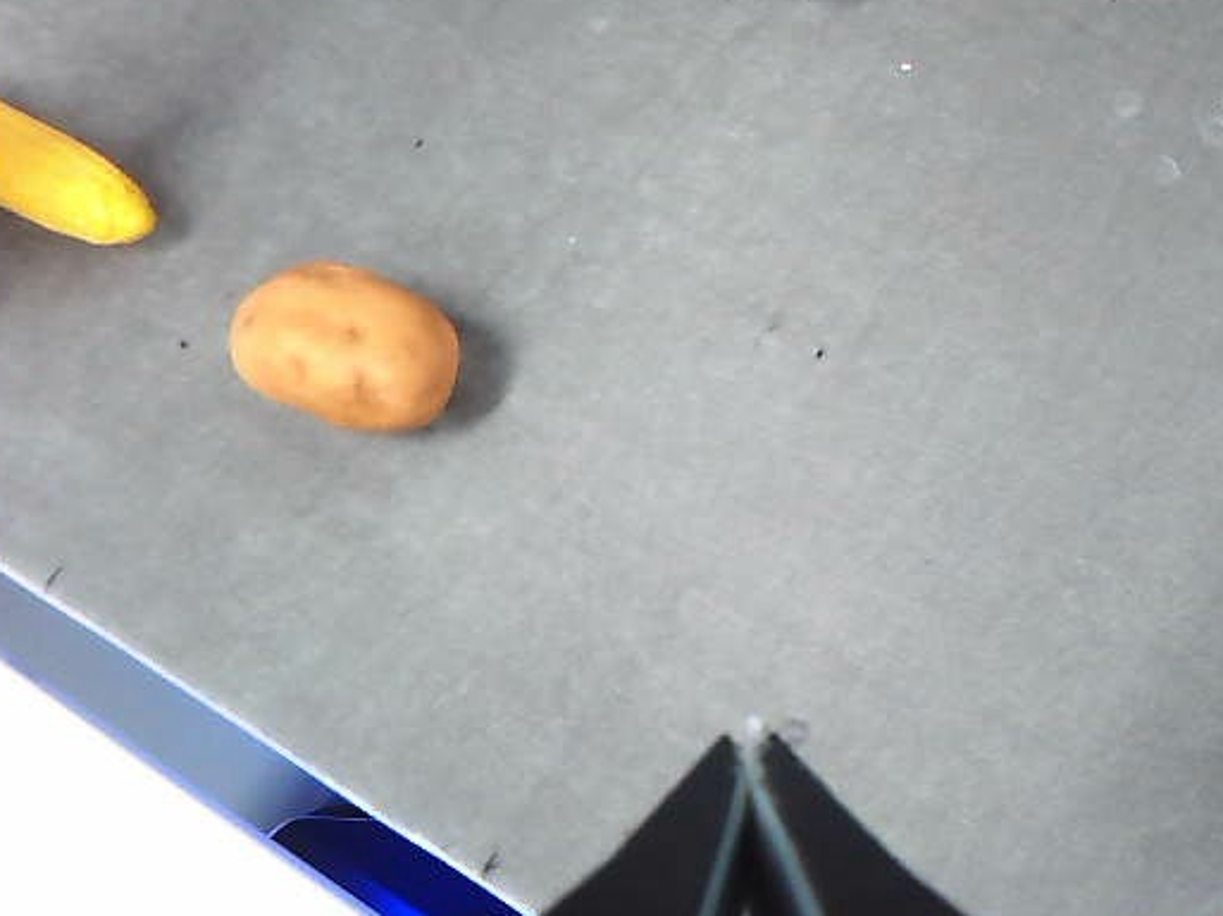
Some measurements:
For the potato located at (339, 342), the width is 5.9 cm.
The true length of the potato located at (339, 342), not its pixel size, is 8.7 cm.
